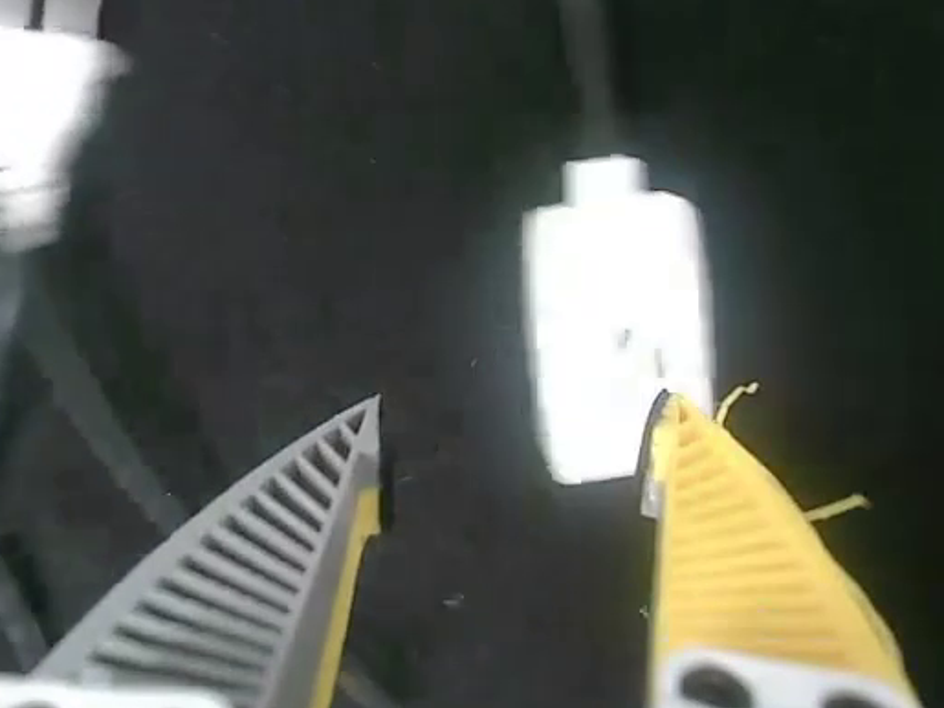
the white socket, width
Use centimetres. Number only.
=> 3.8
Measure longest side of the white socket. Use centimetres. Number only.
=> 6.5
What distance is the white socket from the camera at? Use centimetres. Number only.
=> 17.1
